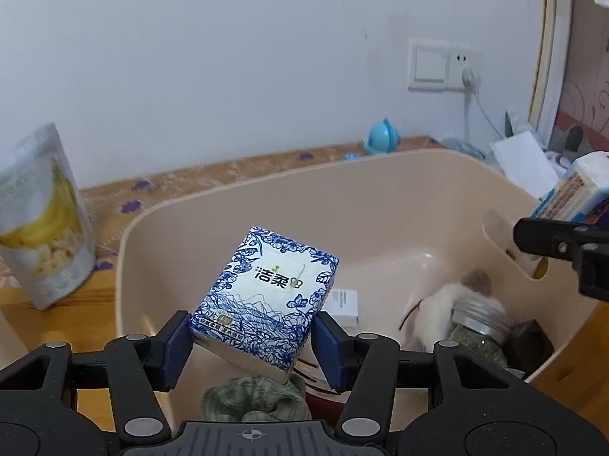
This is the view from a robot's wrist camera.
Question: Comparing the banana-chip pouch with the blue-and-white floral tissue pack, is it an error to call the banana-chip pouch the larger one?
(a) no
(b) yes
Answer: a

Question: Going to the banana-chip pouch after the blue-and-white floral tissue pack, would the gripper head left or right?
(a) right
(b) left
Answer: b

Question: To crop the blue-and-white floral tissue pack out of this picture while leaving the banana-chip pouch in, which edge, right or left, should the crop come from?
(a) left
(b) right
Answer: b

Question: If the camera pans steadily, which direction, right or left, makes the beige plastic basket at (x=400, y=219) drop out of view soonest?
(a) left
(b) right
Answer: a

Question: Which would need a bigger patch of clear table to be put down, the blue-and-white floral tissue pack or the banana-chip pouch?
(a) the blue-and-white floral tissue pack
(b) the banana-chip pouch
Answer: b

